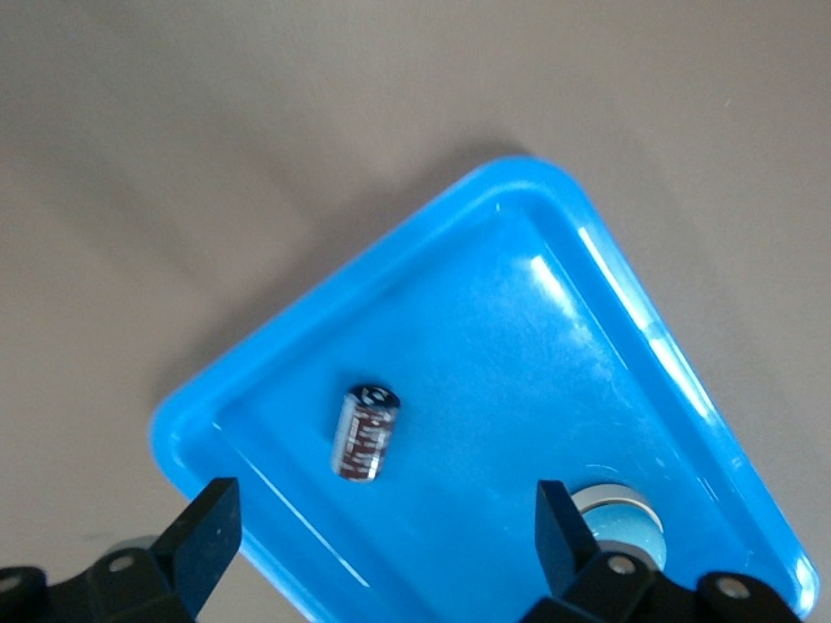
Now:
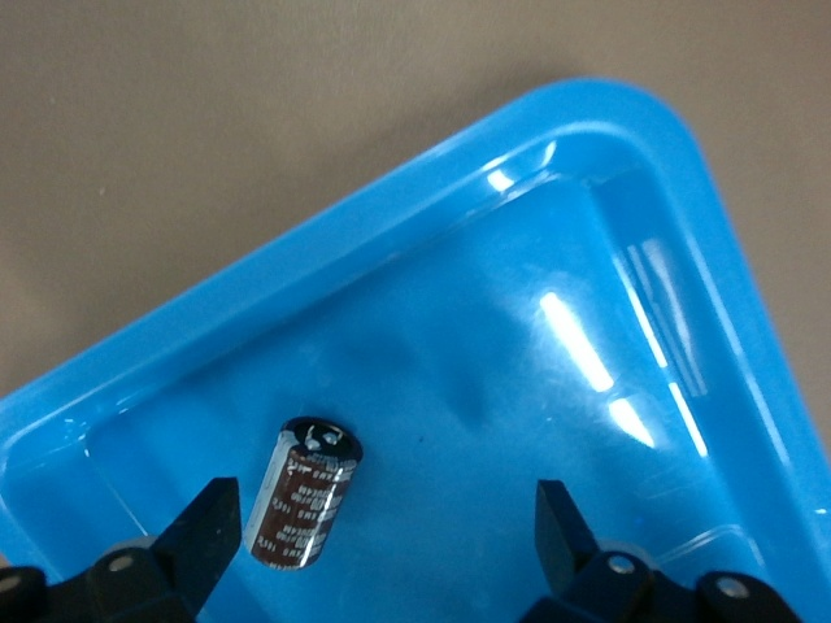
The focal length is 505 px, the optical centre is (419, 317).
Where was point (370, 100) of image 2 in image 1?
[377, 173]
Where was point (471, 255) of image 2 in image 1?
[456, 265]
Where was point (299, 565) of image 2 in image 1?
[368, 478]
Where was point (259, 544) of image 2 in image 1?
[341, 467]
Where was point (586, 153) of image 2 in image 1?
[519, 197]
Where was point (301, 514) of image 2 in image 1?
[366, 444]
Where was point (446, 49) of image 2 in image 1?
[422, 135]
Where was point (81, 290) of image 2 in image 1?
[201, 317]
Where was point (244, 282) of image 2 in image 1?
[315, 304]
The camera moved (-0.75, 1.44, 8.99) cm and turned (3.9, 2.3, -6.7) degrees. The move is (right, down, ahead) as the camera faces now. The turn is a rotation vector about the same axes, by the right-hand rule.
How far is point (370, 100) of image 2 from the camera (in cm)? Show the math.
Match in image 1: (377, 173)
Lens distortion: small
Without the rotation = (377, 173) rotated by (-3.9, -2.3, 6.7) degrees = (372, 204)
Disparity in y = 204 - 100 = 104 px
Pixels from centre = 204 - 317 = -113 px
Depth = (focal length · move down - pixels from centre · move ahead) / disparity = (505 · 1.44 - (-113) · 8.99) / 104 = (727.2 - (-1015.87)) / 104 = 1743.07 / 104 = 16.8 cm
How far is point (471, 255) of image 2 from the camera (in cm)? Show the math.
Match in image 1: (456, 265)
Lens distortion: small
Without the rotation = (456, 265) rotated by (-3.9, -2.3, 6.7) degrees = (439, 303)
Disparity in y = 303 - 255 = 48 px
Pixels from centre = 303 - 317 = -14 px
Depth = (focal length · move down - pixels from centre · move ahead) / disparity = (505 · 1.44 - (-14) · 8.99) / 48 = (727.2 - (-125.86)) / 48 = 853.06 / 48 = 17.8 cm
